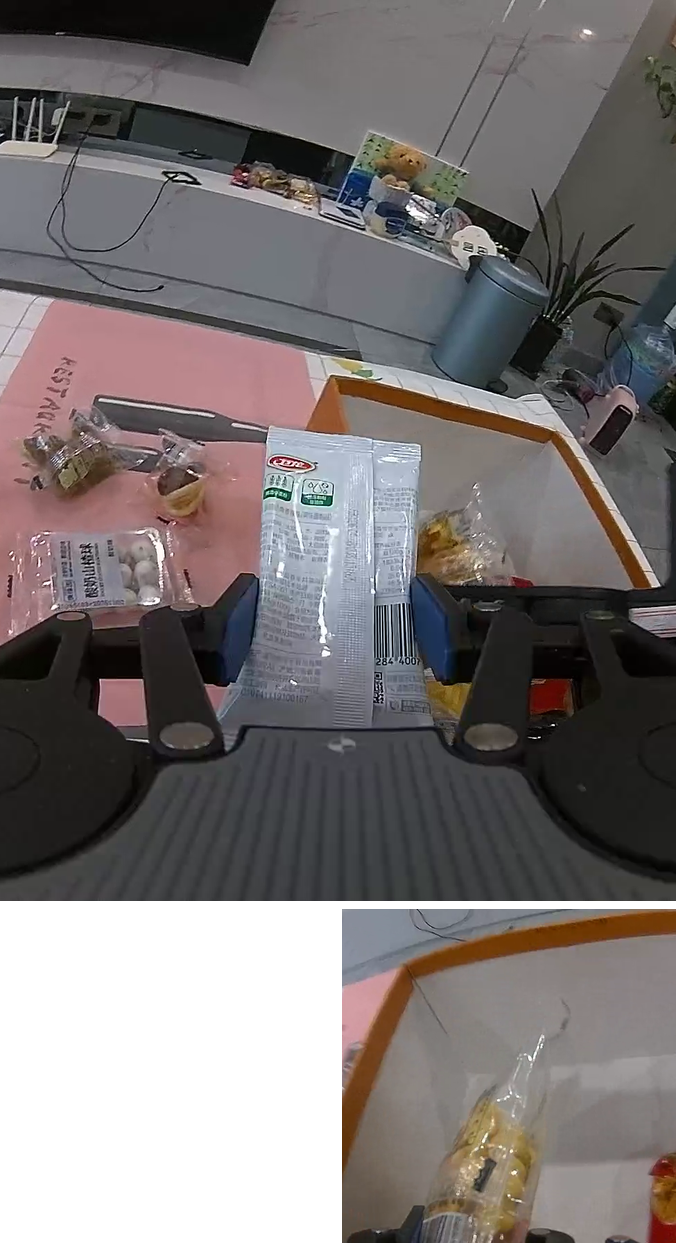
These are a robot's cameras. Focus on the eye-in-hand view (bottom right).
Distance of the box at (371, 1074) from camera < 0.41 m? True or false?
true
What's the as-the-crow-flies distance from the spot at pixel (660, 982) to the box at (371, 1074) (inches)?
~6.6 in
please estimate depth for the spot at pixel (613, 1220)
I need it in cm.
~18.5 cm
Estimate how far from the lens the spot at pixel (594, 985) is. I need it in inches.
~8.1 in
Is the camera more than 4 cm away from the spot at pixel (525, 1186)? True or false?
true
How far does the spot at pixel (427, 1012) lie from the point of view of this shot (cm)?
~22.5 cm
